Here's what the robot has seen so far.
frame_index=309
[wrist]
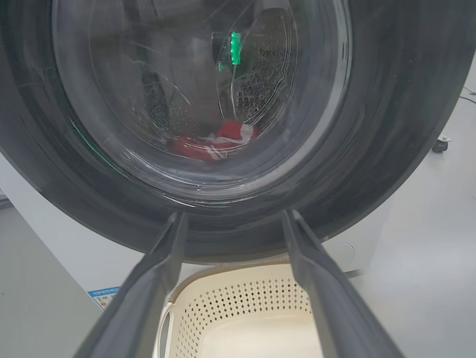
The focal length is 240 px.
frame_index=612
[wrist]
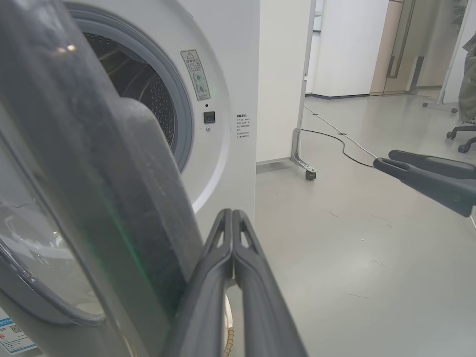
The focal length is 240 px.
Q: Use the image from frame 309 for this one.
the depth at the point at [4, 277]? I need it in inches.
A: 19.2 in.
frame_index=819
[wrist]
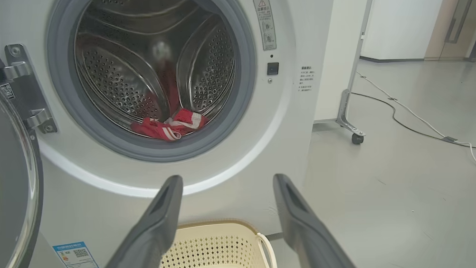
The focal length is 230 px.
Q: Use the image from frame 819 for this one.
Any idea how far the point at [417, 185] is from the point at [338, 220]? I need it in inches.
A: 16.1 in.
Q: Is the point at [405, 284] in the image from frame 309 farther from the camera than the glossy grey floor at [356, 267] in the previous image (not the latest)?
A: No.
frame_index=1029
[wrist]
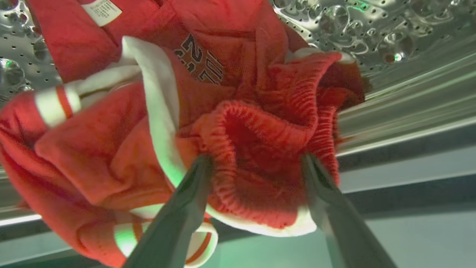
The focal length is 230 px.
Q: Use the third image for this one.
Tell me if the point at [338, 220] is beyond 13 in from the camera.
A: Yes.
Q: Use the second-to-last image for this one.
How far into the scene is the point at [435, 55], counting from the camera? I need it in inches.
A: 114.0 in.
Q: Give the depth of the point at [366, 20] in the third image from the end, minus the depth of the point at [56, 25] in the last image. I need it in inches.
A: 98.0 in.
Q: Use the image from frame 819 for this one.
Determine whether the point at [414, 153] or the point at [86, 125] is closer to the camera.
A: The point at [86, 125].
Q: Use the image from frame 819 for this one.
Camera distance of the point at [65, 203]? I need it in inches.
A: 16.4 in.
